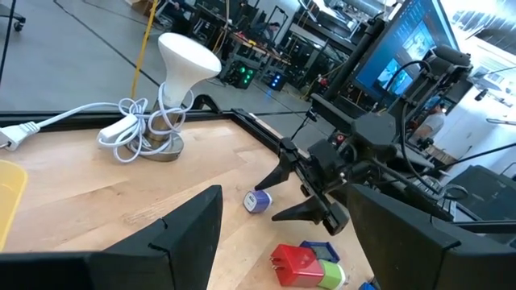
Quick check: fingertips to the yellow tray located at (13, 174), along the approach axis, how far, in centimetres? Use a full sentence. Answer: Only counting the approach direction, the yellow tray located at (13, 174) is forward of the fingertip plane by 7.1 cm.
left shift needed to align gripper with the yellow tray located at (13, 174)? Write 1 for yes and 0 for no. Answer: 1
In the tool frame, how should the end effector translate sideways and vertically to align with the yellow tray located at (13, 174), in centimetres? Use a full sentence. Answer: To center the yellow tray located at (13, 174) on the tool axis, the gripper moves 18.8 cm left and 2.6 cm down.
